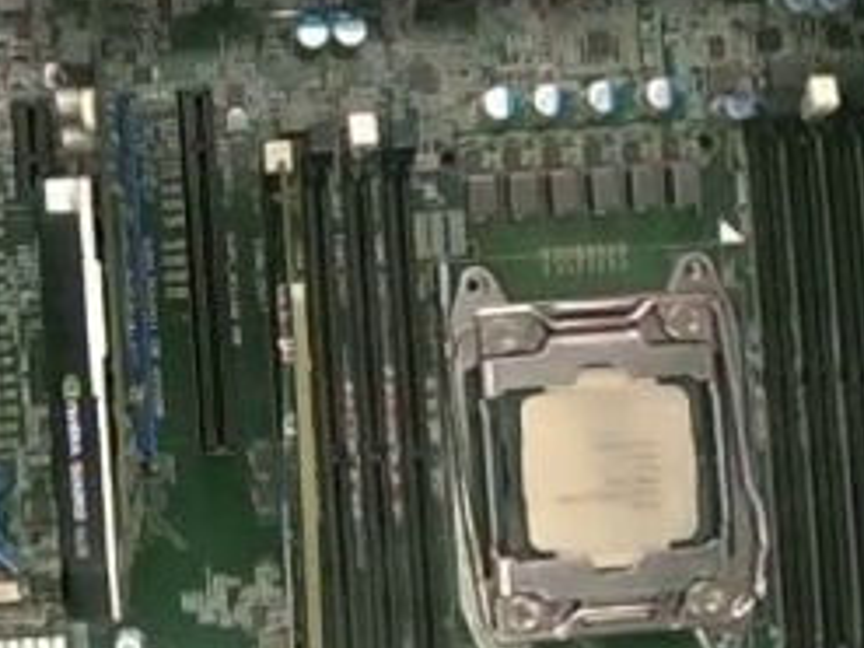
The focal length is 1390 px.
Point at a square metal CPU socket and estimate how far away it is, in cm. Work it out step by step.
Pixel: (603, 474)
Opposite edges: (589, 300), (618, 631)
Apparent size = sqrt((618 - 589)**2 + (631 - 300)**2) = 332 px
Physical size ~ 8.3 cm
Depth = focal length * physical size / apparent size = 1390 * 8.3 / 332 = 34.8 cm
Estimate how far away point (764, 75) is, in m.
0.354
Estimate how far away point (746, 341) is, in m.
0.353
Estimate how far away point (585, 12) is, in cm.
35.4
